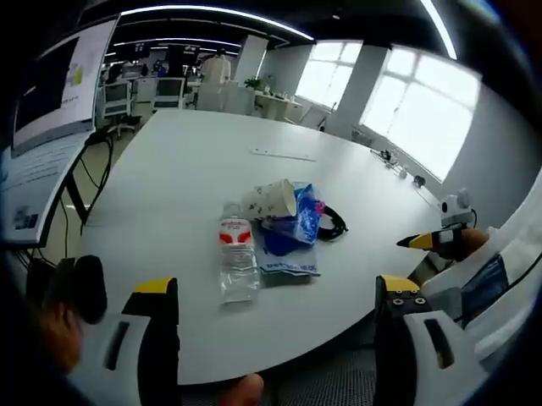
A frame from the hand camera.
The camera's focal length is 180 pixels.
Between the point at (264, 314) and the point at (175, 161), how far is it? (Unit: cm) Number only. 44.1
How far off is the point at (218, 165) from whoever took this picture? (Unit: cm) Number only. 48.3
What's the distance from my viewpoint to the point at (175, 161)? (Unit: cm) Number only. 43.6
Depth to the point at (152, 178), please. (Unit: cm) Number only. 35.3
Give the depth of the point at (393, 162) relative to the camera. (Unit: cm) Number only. 154.1
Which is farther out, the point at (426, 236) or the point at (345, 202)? point at (345, 202)
